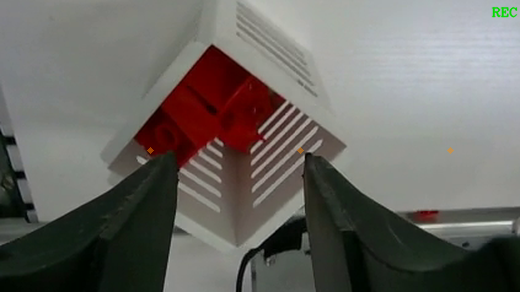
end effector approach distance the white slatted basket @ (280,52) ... 9.7 centimeters
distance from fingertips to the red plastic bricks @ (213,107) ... 8.6 centimeters
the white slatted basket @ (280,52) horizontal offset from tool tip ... right 1.8 centimeters
